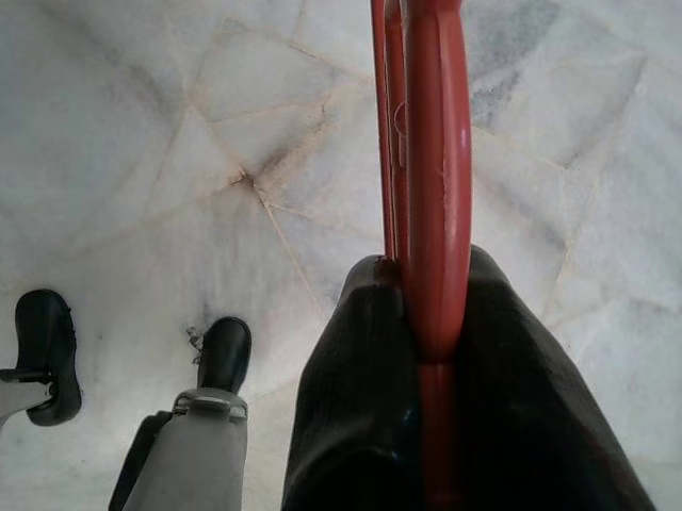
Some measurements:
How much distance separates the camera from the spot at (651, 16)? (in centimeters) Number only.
75.6

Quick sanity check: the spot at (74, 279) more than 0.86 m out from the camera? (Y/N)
N

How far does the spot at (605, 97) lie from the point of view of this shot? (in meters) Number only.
0.747

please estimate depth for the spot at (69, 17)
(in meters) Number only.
0.612

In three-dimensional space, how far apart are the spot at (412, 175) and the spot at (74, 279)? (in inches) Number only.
27.2

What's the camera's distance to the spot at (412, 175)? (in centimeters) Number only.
6.1

